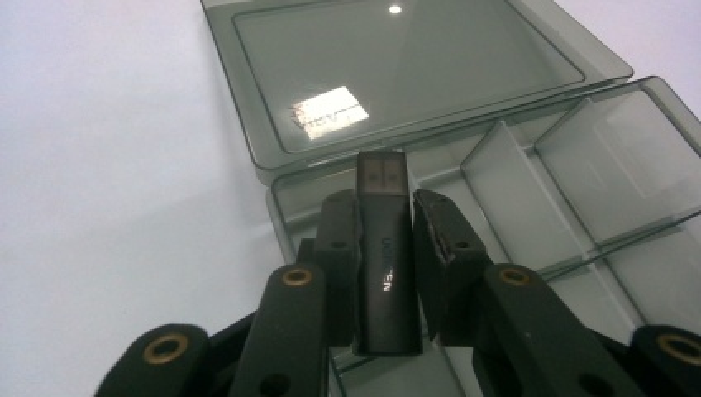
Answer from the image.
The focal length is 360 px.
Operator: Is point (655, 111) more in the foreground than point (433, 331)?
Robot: No.
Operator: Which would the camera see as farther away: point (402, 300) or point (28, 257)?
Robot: I think point (28, 257).
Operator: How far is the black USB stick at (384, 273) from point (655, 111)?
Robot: Around 17.7 cm.
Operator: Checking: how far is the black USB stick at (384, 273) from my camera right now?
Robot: It's about 9.3 cm away.
